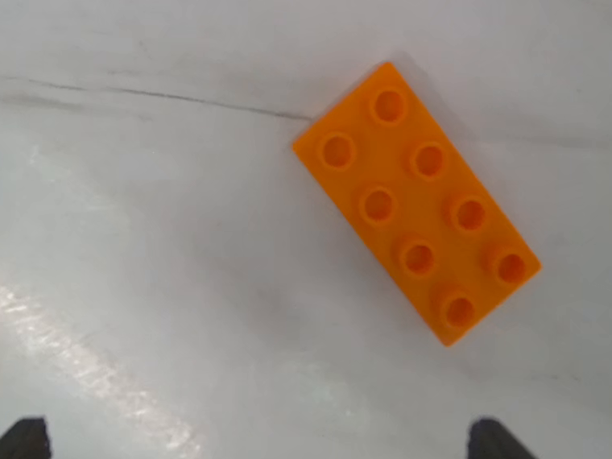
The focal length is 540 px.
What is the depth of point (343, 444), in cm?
15.1
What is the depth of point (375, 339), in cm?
14.9
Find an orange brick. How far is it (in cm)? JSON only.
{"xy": [378, 155], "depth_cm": 13.5}
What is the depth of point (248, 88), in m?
0.143
